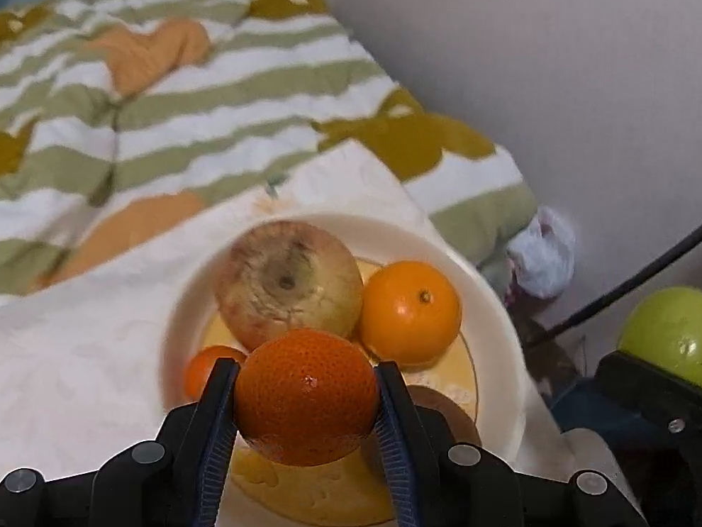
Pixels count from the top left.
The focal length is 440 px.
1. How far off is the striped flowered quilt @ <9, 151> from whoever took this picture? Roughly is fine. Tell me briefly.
Approximately 0.49 metres.
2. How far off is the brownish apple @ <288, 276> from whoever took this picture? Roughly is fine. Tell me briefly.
Approximately 0.20 metres.
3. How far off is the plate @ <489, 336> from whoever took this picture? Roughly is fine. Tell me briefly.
Approximately 0.24 metres.
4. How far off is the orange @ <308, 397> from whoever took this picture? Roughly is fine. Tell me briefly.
Approximately 0.09 metres.
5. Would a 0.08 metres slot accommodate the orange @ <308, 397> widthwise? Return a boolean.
true
